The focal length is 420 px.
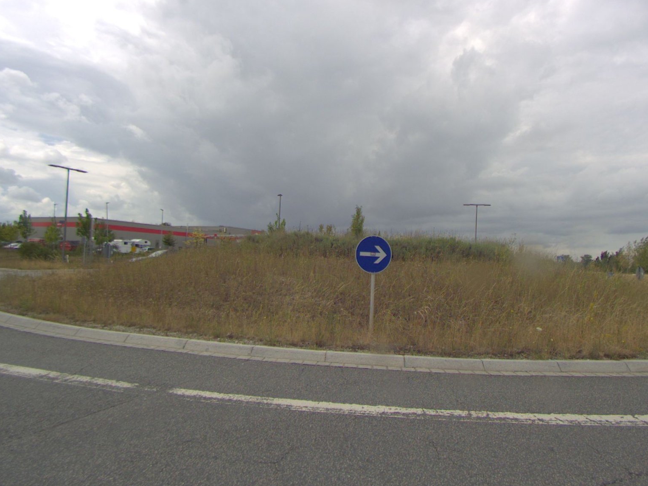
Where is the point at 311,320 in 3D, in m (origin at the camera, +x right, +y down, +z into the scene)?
(-0.24, 1.38, 7.77)

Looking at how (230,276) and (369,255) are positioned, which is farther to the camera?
(230,276)

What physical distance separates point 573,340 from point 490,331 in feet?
4.10

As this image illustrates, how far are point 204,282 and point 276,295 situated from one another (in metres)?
2.38

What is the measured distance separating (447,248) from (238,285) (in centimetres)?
711

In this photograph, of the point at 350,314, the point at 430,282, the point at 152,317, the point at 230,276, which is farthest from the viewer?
the point at 230,276

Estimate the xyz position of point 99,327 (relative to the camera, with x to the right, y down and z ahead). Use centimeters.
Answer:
(-369, 133, 695)

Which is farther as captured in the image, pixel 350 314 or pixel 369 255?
pixel 350 314

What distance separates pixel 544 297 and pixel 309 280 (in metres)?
5.20

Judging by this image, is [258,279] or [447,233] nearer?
[258,279]

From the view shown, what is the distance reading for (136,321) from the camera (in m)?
7.41

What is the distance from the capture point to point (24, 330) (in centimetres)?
676

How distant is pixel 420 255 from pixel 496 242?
13.9 feet

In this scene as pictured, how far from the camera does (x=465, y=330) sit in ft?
24.6

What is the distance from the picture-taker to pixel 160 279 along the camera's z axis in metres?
11.0

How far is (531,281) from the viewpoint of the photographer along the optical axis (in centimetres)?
963

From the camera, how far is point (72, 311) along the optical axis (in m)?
7.72

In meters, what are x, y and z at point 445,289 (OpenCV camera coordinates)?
(2.73, 1.01, 9.34)

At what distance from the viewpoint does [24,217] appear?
6496 centimetres

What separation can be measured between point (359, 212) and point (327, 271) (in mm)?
5970

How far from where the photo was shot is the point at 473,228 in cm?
4078

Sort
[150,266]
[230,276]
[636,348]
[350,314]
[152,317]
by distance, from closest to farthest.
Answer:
[636,348] → [152,317] → [350,314] → [230,276] → [150,266]

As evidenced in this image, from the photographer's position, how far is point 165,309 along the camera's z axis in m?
8.72
